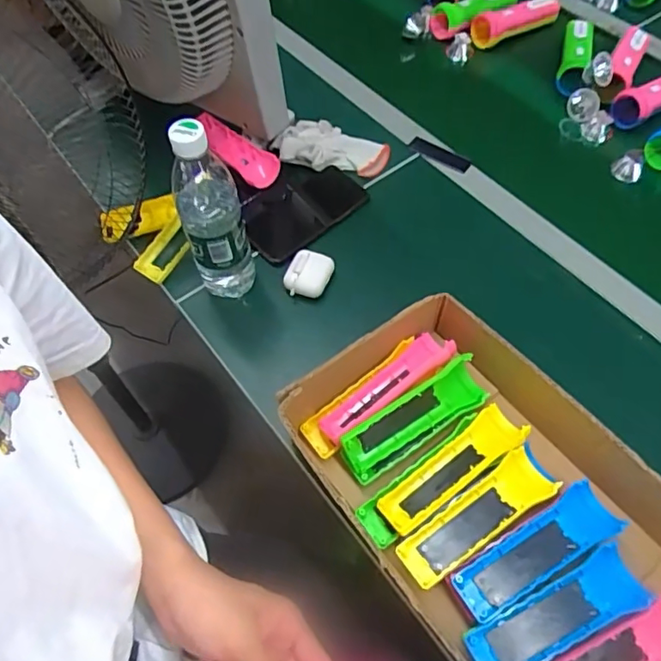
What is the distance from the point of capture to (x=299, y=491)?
1313mm

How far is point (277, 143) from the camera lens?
800 mm

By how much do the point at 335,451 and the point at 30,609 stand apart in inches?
11.91

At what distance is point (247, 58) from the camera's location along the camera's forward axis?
2.223 feet

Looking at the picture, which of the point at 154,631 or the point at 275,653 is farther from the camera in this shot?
the point at 154,631

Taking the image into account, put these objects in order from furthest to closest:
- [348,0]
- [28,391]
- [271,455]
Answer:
[271,455] > [348,0] > [28,391]

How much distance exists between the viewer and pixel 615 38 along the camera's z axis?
39.51 inches

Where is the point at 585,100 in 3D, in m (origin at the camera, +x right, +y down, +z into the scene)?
(0.393, -0.356, 0.865)

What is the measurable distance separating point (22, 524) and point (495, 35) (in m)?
1.002

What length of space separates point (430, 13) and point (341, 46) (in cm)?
34.6

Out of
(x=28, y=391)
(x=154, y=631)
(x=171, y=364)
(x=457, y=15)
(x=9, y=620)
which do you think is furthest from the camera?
(x=171, y=364)

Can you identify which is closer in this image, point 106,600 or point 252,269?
point 106,600

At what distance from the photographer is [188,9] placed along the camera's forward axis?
1.942 feet

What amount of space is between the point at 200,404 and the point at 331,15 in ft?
3.224

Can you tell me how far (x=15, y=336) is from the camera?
31.8 cm

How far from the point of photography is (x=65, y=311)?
16.60 inches

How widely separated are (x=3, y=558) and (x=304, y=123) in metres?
0.691

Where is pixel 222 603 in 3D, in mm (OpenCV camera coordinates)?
(-78, 197, 404)

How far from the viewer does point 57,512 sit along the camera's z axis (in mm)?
346

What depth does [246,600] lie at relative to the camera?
1.360ft

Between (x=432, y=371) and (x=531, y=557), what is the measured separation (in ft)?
0.619

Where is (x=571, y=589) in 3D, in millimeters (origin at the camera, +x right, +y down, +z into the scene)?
(207, 223, 483)

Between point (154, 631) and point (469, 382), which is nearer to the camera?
point (154, 631)
